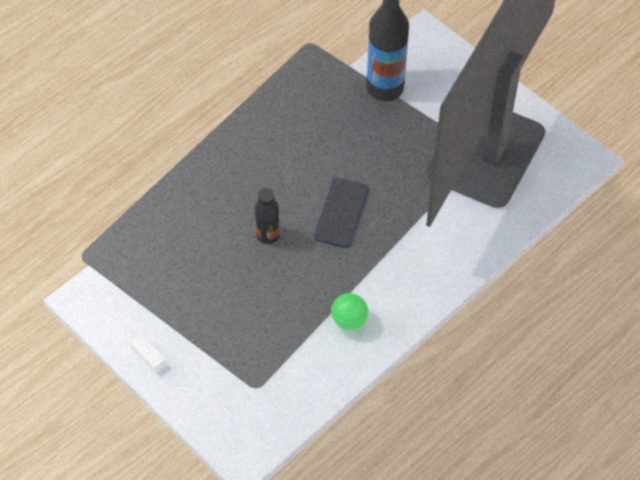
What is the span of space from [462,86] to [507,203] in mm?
459

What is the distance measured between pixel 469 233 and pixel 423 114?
28.5cm

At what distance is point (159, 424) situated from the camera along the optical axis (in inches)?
132.01

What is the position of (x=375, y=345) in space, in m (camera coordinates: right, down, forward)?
(0.098, 0.187, 2.685)

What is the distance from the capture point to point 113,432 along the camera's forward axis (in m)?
3.342

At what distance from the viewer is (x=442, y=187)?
2626 mm

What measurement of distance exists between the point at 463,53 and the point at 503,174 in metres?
0.311

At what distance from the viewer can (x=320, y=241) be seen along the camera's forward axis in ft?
9.168

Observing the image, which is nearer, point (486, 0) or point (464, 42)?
point (464, 42)

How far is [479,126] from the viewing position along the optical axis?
8.898 ft

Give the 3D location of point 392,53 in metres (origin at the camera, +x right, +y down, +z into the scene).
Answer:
(0.137, -0.351, 2.851)

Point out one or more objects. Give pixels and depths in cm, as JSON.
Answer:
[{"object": "phone", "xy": [341, 212], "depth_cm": 282.3}, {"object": "ball", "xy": [350, 312], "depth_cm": 264.9}]

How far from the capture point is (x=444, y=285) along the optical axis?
2.752 meters

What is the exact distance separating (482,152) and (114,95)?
4.197 feet

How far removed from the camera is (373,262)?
9.102 ft

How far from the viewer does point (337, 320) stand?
2663mm

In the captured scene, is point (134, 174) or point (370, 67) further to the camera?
point (134, 174)

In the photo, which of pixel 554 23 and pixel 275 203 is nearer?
pixel 275 203
